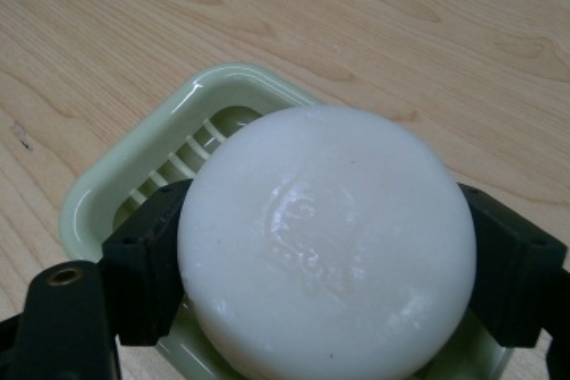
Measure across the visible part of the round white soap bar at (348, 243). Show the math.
Real size ≈ 6.0 cm
Edges: (179, 243), (474, 243)
Apparent size = 474 − 179 = 295 px
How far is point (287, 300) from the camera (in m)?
0.06
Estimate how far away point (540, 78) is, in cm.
15.4
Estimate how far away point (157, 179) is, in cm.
11.8
